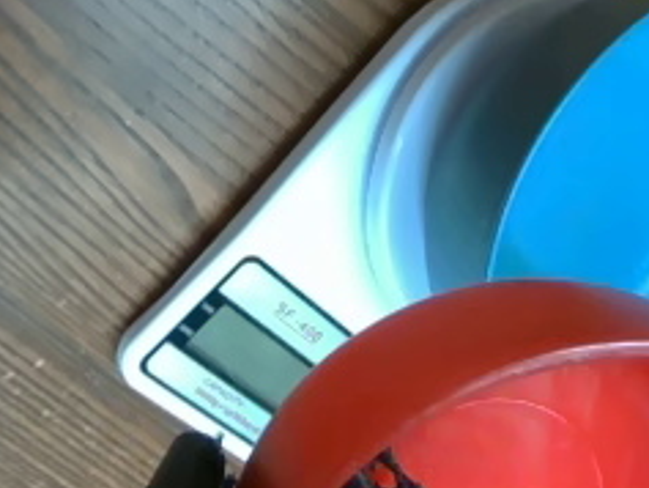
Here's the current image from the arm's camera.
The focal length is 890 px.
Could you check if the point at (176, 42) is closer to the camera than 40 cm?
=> yep
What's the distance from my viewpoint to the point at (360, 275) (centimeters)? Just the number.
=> 31.1
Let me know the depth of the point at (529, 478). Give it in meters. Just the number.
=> 0.104
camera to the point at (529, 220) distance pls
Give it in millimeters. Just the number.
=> 314
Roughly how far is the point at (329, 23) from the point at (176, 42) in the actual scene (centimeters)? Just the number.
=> 5.4
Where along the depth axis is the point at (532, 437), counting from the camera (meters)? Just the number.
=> 0.102
